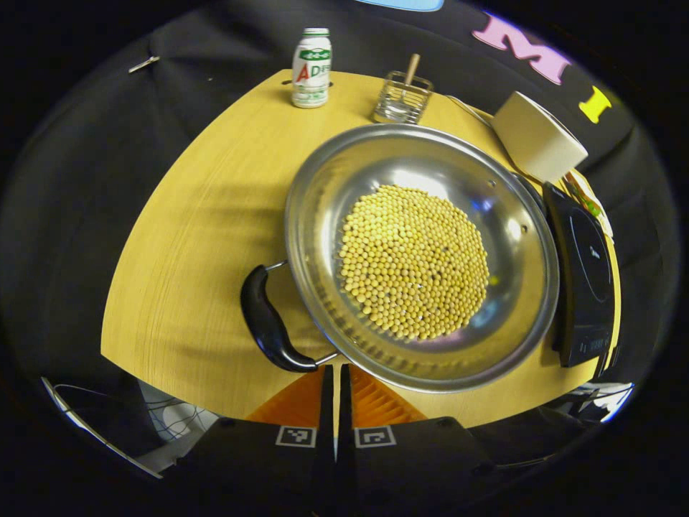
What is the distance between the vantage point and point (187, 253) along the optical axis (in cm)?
20.3

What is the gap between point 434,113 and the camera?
38.9 cm

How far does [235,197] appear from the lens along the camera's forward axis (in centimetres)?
23.7

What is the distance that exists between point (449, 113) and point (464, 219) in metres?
0.394

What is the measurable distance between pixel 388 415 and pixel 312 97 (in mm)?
446

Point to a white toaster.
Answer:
(537, 136)

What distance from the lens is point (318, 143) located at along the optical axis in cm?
29.1

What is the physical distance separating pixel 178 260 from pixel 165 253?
0.074ft

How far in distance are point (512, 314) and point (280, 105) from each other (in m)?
0.505

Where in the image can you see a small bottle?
[311, 57]

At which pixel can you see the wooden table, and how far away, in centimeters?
[200, 237], 21.2 centimeters

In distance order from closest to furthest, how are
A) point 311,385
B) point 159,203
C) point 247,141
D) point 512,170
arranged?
point 311,385 < point 159,203 < point 247,141 < point 512,170

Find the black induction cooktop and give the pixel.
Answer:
[584,280]

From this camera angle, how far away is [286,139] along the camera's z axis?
0.286 metres

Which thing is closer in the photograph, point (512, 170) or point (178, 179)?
point (178, 179)

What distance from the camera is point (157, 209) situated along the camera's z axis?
0.214 metres

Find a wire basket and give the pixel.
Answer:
(401,100)

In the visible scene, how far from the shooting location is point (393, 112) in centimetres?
29.7

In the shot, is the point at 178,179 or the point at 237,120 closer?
the point at 178,179

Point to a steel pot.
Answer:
(315, 208)

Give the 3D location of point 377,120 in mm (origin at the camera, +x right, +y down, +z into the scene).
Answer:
(57, -260, 317)

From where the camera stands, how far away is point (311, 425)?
69 mm

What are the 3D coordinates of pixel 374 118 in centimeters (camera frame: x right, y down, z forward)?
(5.3, -26.8, 31.7)
